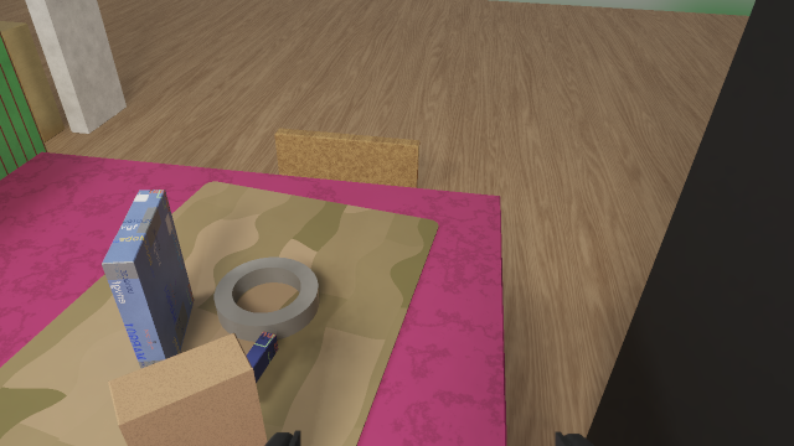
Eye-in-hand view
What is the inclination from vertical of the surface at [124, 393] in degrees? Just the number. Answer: 90
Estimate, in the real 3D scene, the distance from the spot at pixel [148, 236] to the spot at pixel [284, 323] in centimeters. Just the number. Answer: 16.5
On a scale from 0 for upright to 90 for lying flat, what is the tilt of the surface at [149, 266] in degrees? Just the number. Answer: 0
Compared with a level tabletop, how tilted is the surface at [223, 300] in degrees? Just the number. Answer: 0
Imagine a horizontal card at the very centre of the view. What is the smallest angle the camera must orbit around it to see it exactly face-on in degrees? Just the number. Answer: 55
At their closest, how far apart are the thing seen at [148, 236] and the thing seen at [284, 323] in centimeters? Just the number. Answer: 2.9
